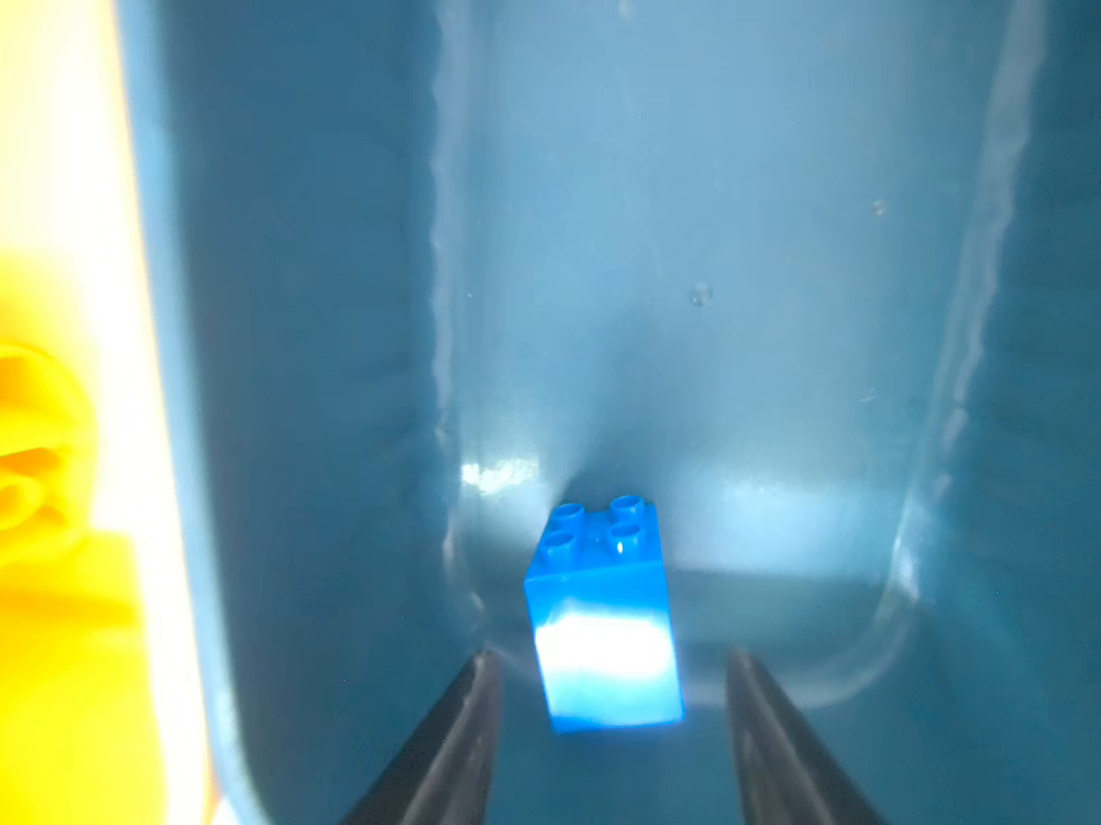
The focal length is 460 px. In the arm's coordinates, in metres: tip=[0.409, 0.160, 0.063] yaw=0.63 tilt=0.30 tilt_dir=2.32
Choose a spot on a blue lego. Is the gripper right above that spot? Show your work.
Blue lego: pixel (594, 583)
Where the gripper would land: (611, 639)
Gap right in the image ~ -0.004 m
Gap up in the image ~ 0.013 m
Image right, in the arm's axes = (cos(yaw), sin(yaw)) = (cos(0.63), sin(0.63)) = (0.808, 0.589)
Image up, in the arm's axes = (-sin(yaw), cos(yaw)) = (-0.589, 0.808)
Move = gap right * image right + gap up * image up = -0.004 * (0.808, 0.589) + 0.013 * (-0.589, 0.808) = (-0.011, 0.008) m
New position = tip + move = (0.409, 0.160) + (-0.011, 0.008) = (0.398, 0.168) m
Length of the move = sqrt((-0.011)**2 + 0.008**2) = 0.014 m
Lined up (within 0.02 m)? 0.014 < 0.02, so yes
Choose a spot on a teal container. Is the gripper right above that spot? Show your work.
Teal container: pixel (865, 277)
Where the gripper would land: (611, 639)
Gap right in the image ~ 0.064 m
Gap up in the image ~ 0.077 m
Image right, in the arm's axes = (cos(yaw), sin(yaw)) = (cos(0.63), sin(0.63)) = (0.808, 0.589)
Image up, in the arm's axes = (-sin(yaw), cos(yaw)) = (-0.589, 0.808)
Move = gap right * image right + gap up * image up = 0.064 * (0.808, 0.589) + 0.077 * (-0.589, 0.808) = (0.006, 0.100) m
New position = tip + move = (0.409, 0.160) + (0.006, 0.100) = (0.415, 0.260) m
Length of the move = sqrt(0.006**2 + 0.100**2) = 0.100 m
Lined up (within 0.02 m)? 0.100 >= 0.02, so no
